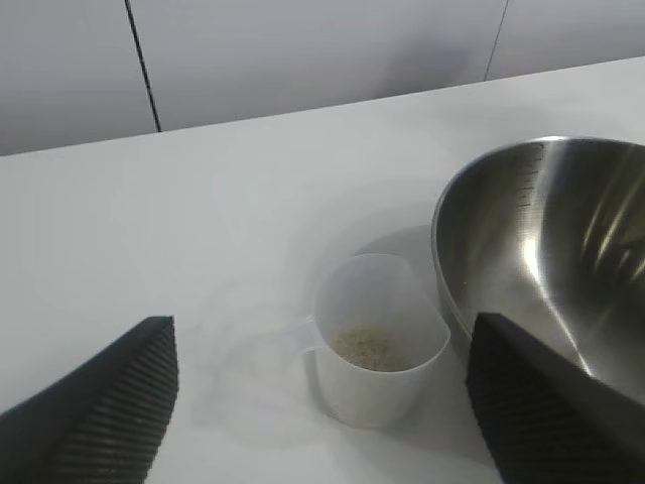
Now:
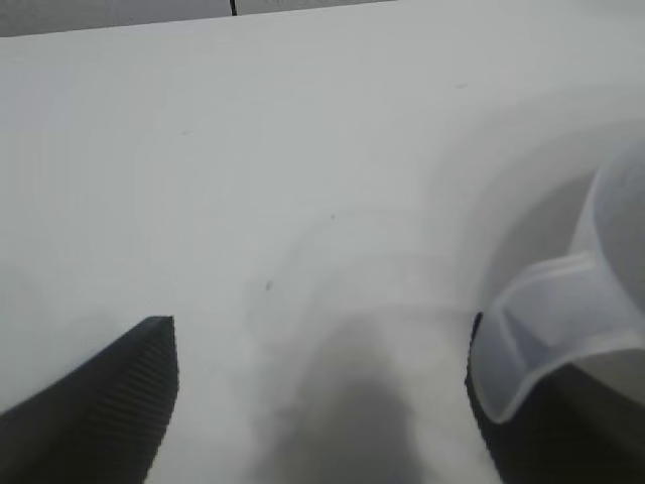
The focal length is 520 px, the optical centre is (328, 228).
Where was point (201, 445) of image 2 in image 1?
[172, 414]
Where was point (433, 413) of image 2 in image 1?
[288, 384]
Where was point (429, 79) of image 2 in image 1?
[289, 181]
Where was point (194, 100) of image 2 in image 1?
[135, 205]
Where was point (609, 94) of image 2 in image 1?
[392, 188]
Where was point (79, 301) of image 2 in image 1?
[88, 349]
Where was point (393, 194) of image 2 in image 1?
[267, 264]
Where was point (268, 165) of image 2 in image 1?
[190, 251]
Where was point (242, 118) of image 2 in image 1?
[170, 218]
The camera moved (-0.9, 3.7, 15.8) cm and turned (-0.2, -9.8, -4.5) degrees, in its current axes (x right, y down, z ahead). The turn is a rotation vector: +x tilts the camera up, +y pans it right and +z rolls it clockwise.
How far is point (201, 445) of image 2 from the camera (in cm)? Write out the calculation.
In image 1: (172, 414)
Lens distortion: small
Corrected for the turn = (172, 414) rotated by (0.2, 9.8, 4.5) degrees = (252, 396)
Parallax in x = 252 − 201 = 51 px
Pixels from centre = 252 − 328 = -76 px
Depth = (focal length × move right − pixels from centre × move ahead) ÷ parallax = (520 × (-0.9) − (-76) × 15.8) ÷ 51 = (-468 − (-1200.8)) ÷ 51 = 732.8 ÷ 51 = 14.4 cm
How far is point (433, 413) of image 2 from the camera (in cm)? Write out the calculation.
In image 1: (288, 384)
Lens distortion: small
Corrected for the turn = (288, 384) rotated by (0.2, 9.8, 4.5) degrees = (365, 382)
Parallax in x = 365 − 433 = -68 px
Pixels from centre = 365 − 328 = 37 px
Depth = (focal length × move right − pixels from centre × move ahead) ÷ parallax = (520 × (-0.9) − 37 × 15.8) ÷ (-68) = (-468 − 584.6) ÷ (-68) = -1052.6 ÷ (-68) = 15.5 cm
